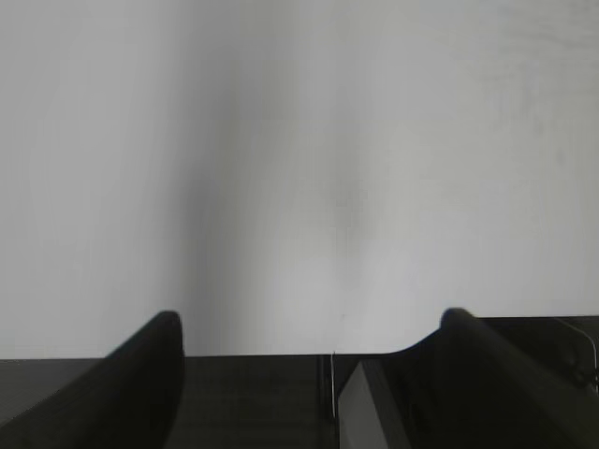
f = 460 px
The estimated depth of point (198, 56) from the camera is 33 centimeters.
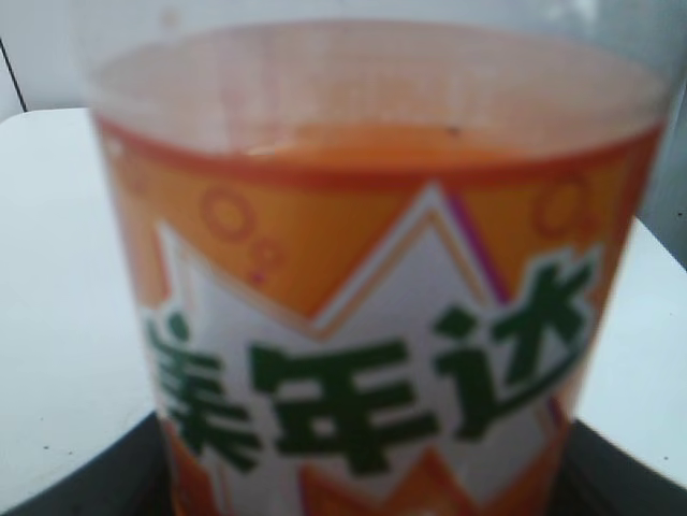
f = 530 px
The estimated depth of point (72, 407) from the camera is 23 centimeters.
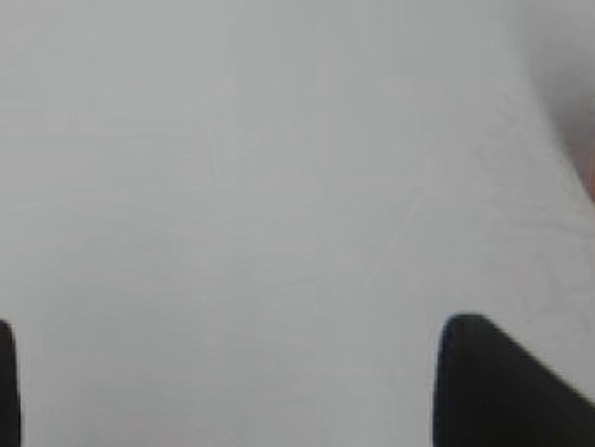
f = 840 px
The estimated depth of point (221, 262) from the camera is 46 centimeters.
